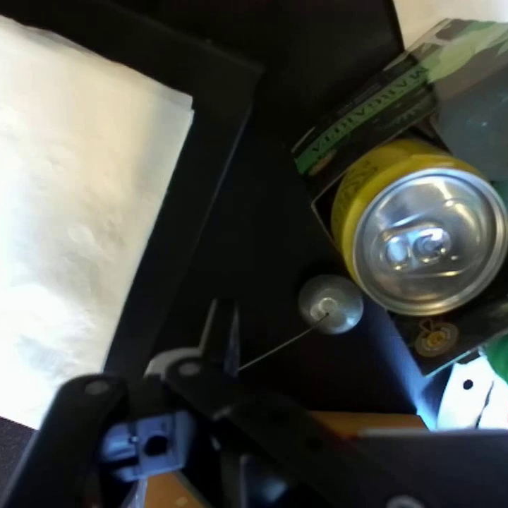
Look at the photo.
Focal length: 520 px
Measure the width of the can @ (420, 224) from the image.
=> Best guess: 5.5 cm.
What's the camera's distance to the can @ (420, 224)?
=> Maybe 17.7 cm.
